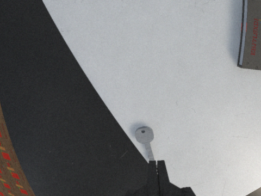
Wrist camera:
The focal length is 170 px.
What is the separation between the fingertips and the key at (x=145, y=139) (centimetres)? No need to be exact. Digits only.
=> 4
